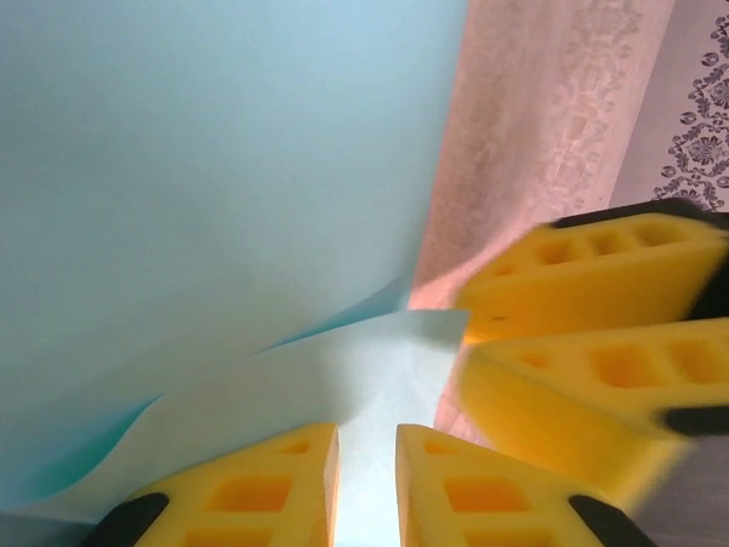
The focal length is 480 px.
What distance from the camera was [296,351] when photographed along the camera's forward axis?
0.270 ft

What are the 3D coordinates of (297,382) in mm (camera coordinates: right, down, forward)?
(-12, 19, 84)

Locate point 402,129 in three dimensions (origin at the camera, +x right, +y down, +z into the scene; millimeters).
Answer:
(7, -29, 94)

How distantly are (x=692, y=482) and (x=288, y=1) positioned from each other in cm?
8.3

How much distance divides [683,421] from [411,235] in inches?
2.58

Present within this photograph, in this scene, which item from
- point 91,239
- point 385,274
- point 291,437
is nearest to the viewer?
point 91,239

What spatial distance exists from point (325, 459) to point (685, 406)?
0.053 m

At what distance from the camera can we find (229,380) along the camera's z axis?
0.072 metres

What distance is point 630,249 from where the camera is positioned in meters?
0.103

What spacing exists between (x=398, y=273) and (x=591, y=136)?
0.225m

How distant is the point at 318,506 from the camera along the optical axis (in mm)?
64

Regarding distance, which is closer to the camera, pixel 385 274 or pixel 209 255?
pixel 209 255

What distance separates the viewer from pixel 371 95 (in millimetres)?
82

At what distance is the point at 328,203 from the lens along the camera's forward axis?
0.081 metres

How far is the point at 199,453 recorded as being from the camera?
0.071m

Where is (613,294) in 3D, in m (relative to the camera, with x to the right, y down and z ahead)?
(0.054, 0.004, 0.103)

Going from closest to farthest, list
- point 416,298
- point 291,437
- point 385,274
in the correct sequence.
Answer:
point 291,437 < point 385,274 < point 416,298

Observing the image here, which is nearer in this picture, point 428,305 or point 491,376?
point 491,376

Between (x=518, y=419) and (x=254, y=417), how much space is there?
0.146 feet

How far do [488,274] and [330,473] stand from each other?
56 mm

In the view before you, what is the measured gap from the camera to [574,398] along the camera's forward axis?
72 millimetres

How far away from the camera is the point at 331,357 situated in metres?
0.089
